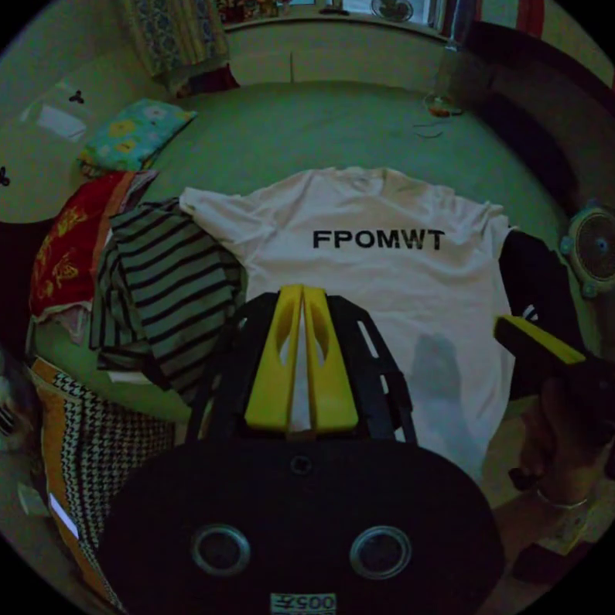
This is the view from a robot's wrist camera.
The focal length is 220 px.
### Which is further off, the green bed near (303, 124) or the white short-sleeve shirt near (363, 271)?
That's the green bed.

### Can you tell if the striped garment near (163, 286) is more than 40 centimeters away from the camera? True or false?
true

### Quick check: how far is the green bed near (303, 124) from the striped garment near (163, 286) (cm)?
The distance is about 115.5 centimeters.

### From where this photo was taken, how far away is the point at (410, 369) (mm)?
538 millimeters from the camera.

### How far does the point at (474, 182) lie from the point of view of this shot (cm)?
Close to 78.8 centimeters.

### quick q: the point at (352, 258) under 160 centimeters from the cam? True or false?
true

